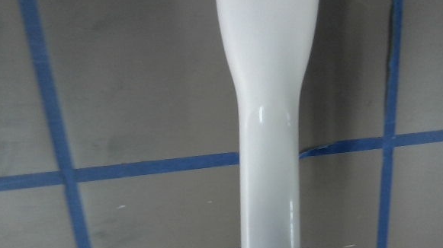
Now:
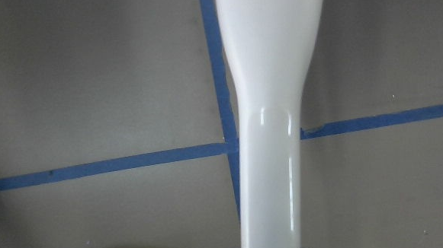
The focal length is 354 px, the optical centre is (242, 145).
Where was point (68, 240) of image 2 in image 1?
out of view
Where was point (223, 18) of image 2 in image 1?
moved
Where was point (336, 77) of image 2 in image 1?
out of view
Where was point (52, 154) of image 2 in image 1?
out of view
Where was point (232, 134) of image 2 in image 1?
out of view
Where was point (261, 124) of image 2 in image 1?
moved
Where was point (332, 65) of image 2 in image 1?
out of view
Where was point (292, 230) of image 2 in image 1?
moved
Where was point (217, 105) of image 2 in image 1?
out of view
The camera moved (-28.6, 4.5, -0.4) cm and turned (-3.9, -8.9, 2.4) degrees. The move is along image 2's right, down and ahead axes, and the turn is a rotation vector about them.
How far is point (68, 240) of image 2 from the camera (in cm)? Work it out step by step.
In image 1: out of view, so can't triangulate
Estimated depth ≈ 28.9 cm
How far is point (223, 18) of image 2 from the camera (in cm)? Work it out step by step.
In image 1: it moved, so can't triangulate
Estimated depth ≈ 12.9 cm
